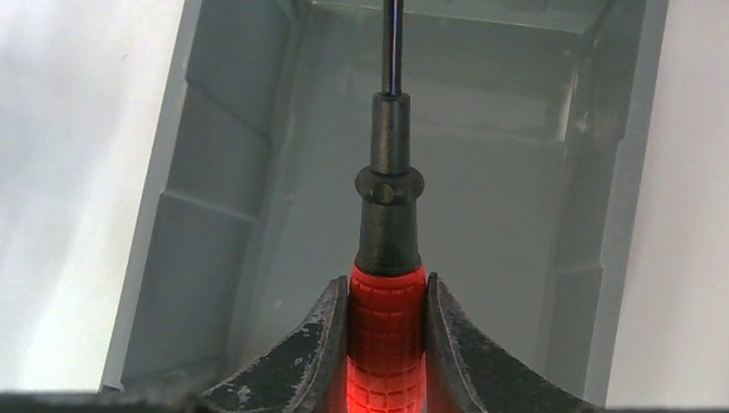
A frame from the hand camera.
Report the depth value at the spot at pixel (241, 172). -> ~43.9 cm
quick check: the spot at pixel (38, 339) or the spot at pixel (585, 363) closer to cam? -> The spot at pixel (585, 363)
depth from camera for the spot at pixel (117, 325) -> ~32.9 cm
